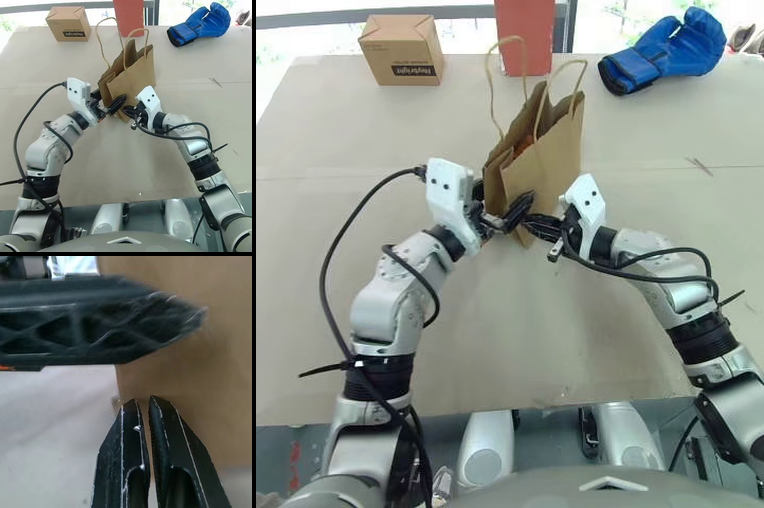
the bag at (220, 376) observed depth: 89 millimeters.
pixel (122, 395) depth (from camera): 94 millimeters.
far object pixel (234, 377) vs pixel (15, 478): Pixel (15, 478).
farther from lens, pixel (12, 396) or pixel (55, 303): Pixel (12, 396).
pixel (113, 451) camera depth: 64 millimeters.
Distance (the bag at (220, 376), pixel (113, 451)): 57 millimeters.
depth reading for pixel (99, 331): 70 millimeters.
